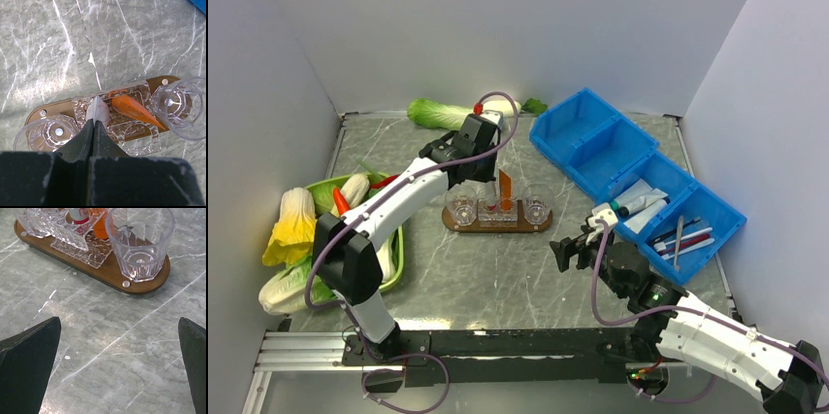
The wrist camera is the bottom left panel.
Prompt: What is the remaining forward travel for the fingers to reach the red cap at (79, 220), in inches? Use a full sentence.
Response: Along the gripper's pointing direction, the red cap at (79, 220) lies ahead of the fingertips by 7.0 in.

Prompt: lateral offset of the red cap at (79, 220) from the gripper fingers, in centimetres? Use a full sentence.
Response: With respect to the gripper tips, the lateral displacement of the red cap at (79, 220) is 5.9 cm left.

